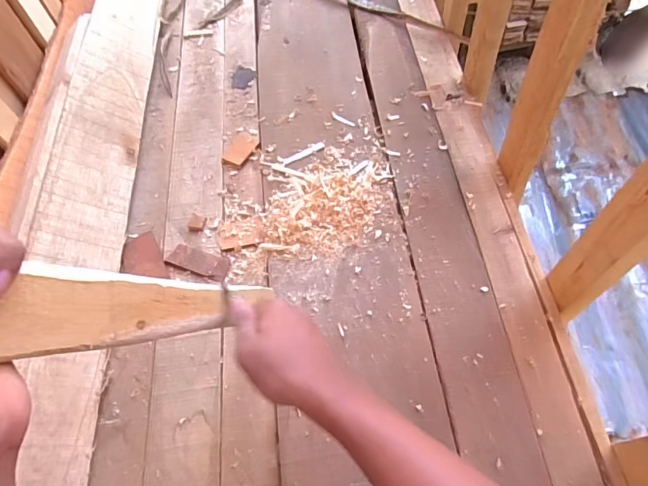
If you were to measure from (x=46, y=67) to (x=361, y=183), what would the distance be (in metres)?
0.57

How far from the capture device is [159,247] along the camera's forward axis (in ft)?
2.12

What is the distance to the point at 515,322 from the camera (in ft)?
1.83

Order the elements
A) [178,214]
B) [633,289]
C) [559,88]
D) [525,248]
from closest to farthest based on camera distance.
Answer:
[559,88] < [525,248] < [178,214] < [633,289]

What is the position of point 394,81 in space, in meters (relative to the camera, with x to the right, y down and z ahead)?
(0.125, -0.285, 0.784)

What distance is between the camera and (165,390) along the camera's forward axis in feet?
1.78

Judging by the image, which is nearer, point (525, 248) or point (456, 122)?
point (525, 248)

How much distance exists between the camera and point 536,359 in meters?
0.53

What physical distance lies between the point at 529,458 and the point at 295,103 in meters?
0.62

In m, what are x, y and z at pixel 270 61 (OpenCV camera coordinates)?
(-0.101, -0.345, 0.843)

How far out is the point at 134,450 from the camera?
51.2cm

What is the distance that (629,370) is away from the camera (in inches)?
38.36

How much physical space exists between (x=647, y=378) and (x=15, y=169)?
4.093 ft

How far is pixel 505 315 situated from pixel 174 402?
0.42 m

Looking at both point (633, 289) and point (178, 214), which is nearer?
point (178, 214)

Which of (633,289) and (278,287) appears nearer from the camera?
(278,287)

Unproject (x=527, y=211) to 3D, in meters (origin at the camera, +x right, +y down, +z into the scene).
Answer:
(0.502, -0.078, 1.092)

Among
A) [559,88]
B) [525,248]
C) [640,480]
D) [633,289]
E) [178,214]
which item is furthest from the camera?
[633,289]

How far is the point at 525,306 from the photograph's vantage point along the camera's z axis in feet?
1.85

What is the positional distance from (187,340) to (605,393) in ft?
3.01

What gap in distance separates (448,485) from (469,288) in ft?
1.07

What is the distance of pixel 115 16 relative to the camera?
82.8 cm

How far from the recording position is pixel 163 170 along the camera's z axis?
727mm
